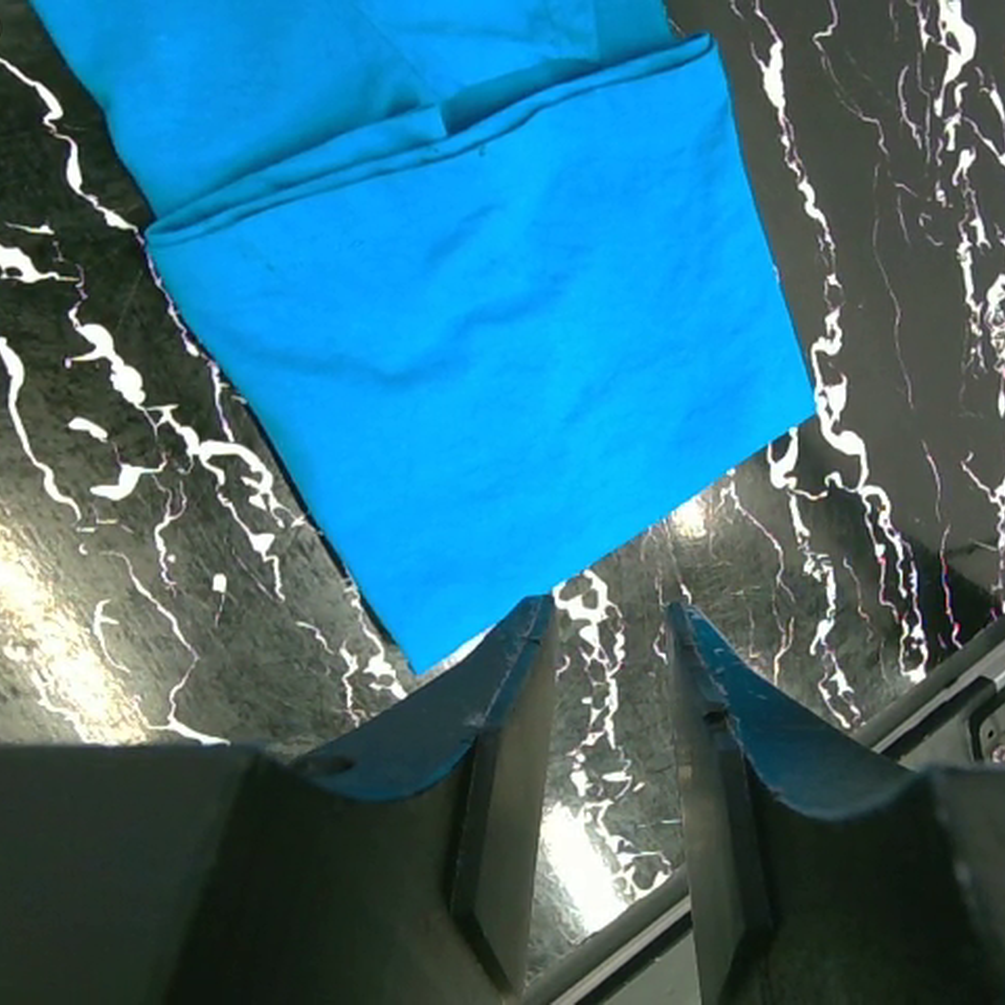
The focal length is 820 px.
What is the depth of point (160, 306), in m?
0.27
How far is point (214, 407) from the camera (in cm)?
28.6
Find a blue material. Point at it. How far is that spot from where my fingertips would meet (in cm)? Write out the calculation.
Where the fingertips would meet: at (610, 616), depth ~ 14.9 cm
Blue material: at (461, 241), depth ~ 30.1 cm
Forward = object depth - fingertip depth = 30.1 - 14.9 = 15.2 cm
Right of the fingertips ~ -5.7 cm
Down from the fingertips ~ -11.9 cm
Distance = sqrt(forward**2 + right**2 + down**2) = sqrt(15.2**2 + (-5.7)**2 + (-11.9)**2) = 20.1 cm
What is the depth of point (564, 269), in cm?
32.5
